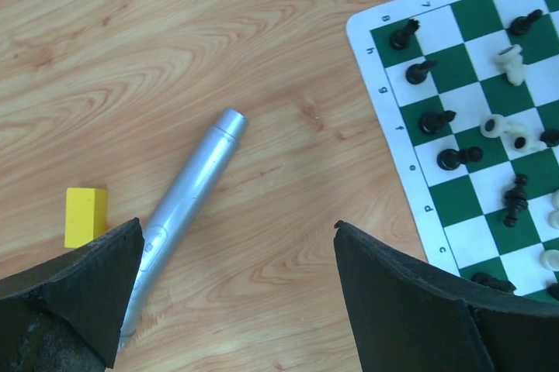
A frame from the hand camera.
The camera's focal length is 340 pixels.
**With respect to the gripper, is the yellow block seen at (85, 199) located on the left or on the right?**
left

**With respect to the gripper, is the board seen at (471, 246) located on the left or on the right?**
right

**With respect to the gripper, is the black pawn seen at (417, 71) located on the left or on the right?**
right

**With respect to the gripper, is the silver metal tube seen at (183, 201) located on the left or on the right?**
left

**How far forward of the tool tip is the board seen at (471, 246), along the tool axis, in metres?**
0.061 m

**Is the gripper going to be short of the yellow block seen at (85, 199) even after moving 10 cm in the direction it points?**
no

